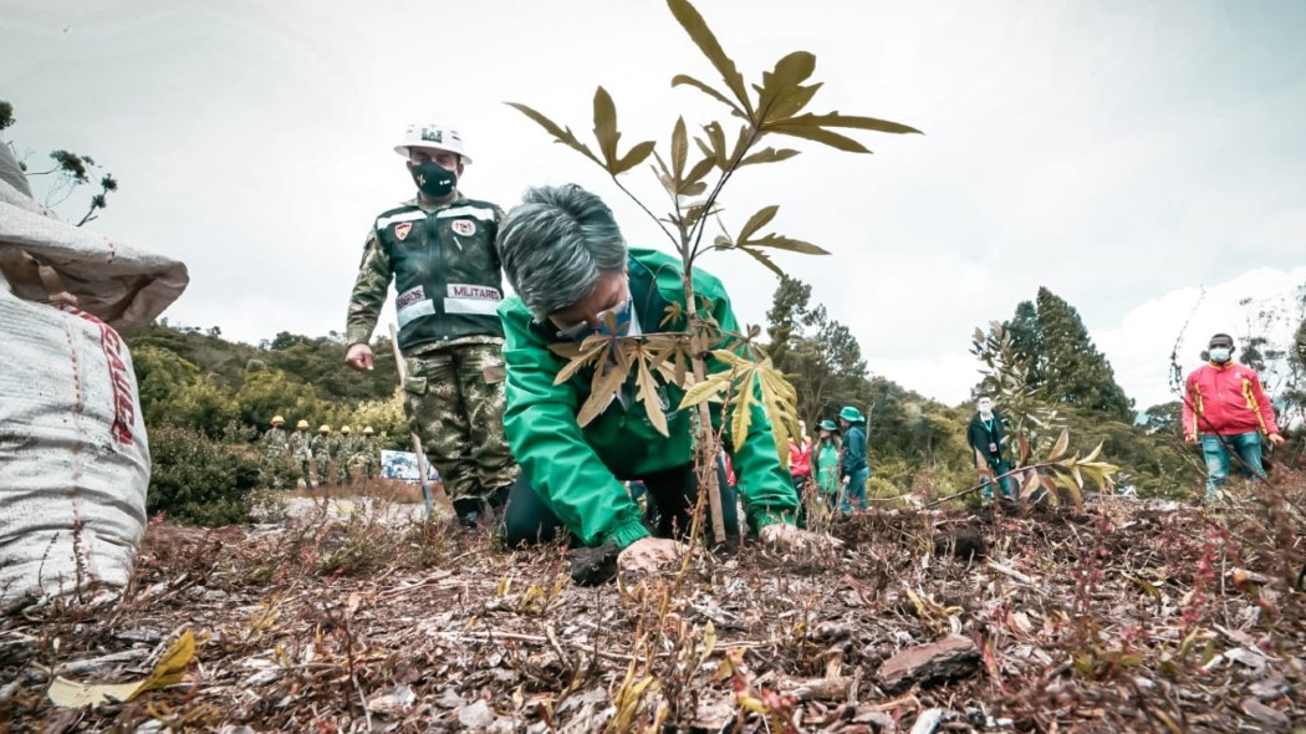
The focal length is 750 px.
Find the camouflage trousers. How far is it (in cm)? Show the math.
Position in the image: (462, 417)
Edge pixels: (444, 347), (481, 498)
Size in pixels = √((481 − 444)² + (498 − 347)²) = 155 px
Actual size ≈ 68.9 cm
Distance from the camera = focal length × actual size ÷ size in pixels = 750 × 68.9 ÷ 155 = 333.4 cm
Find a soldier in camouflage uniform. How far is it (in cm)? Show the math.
Position in the image: (443, 319)
Edge pixels: (416, 127), (474, 523)
Size in pixels = √((474 − 416)² + (523 − 127)²) = 400 px
Actual size ≈ 179.7 cm
Distance from the camera = focal length × actual size ÷ size in pixels = 750 × 179.7 ÷ 400 = 336.9 cm
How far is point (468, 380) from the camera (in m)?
3.318
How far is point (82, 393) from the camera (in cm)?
186.2
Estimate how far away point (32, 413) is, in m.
1.760
